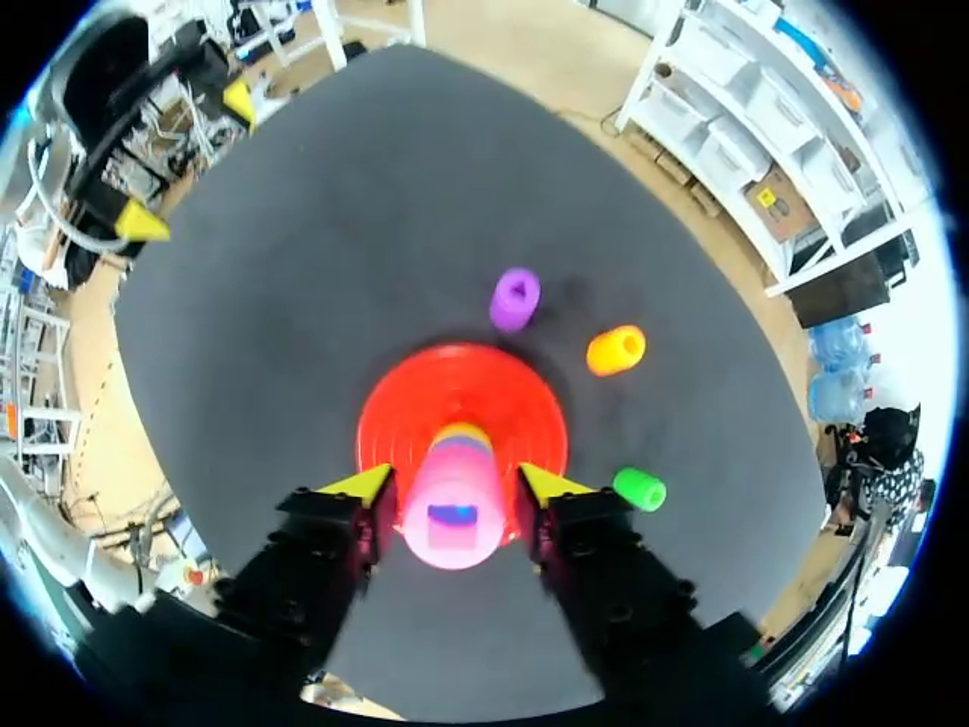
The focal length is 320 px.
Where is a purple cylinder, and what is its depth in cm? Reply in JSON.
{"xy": [517, 296], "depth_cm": 22.8}
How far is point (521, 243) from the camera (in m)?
0.281
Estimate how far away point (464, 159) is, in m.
0.295
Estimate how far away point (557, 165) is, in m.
0.295
